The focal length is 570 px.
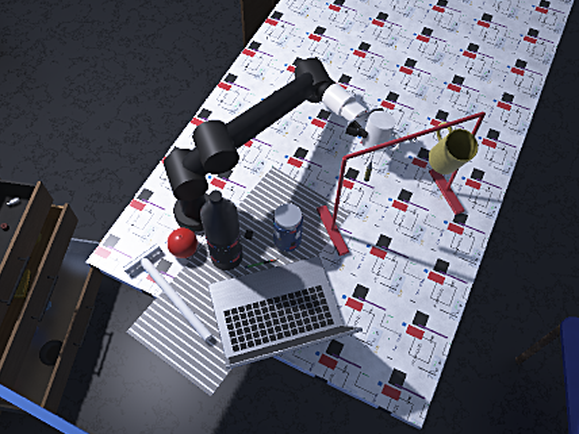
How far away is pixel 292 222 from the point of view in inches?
56.58

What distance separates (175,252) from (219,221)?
0.798 ft

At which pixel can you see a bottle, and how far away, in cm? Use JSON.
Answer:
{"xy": [222, 231], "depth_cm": 133.3}

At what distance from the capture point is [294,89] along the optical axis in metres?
1.57

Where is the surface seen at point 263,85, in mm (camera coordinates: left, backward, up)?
(87, -1853, 430)

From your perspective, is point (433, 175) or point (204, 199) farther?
point (433, 175)

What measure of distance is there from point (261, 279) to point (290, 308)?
0.368 ft

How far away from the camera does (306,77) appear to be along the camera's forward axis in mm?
1623

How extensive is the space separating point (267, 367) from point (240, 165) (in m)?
0.96

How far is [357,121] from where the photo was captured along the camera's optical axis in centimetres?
159.7

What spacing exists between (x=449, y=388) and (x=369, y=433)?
1.219ft

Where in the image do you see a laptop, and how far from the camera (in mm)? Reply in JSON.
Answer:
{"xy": [276, 311], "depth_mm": 1454}

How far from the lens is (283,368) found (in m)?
2.28

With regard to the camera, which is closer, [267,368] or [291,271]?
[291,271]

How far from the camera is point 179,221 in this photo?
1.56 m

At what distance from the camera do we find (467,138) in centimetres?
139.3

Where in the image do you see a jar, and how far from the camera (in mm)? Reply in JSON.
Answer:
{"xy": [287, 227], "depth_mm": 1433}

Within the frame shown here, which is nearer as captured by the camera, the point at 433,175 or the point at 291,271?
the point at 291,271

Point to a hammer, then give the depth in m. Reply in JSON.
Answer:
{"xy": [167, 288], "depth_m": 1.466}

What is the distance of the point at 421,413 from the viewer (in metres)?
1.35

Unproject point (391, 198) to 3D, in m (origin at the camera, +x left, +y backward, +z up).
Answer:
(-0.297, -1.647, 0.056)
